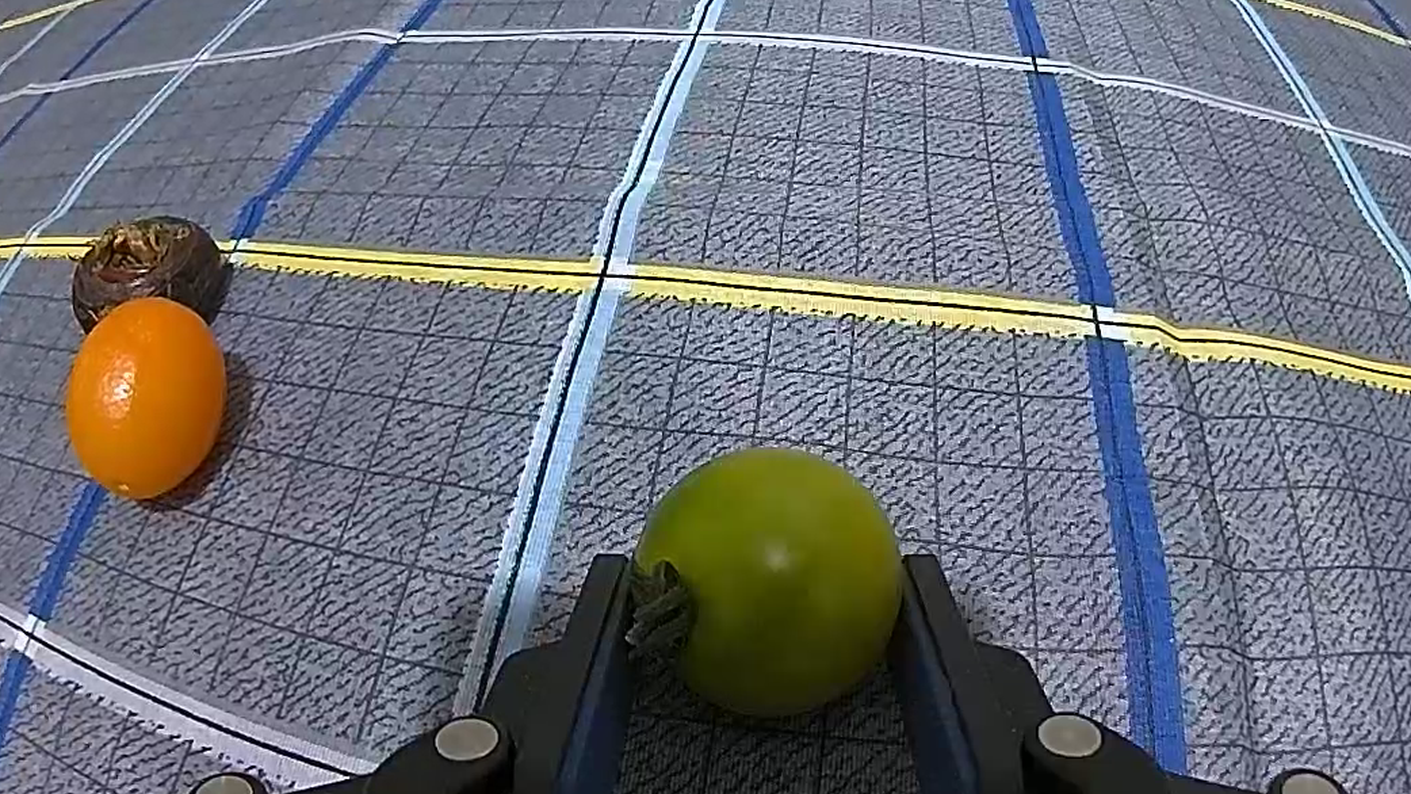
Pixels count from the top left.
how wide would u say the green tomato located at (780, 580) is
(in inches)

1.1 in

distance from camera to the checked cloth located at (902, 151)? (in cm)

20.2 cm

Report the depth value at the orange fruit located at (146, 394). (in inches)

4.8 in

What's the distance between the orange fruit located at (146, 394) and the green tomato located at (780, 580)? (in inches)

4.7 in

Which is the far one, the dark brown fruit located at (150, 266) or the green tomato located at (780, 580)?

The dark brown fruit

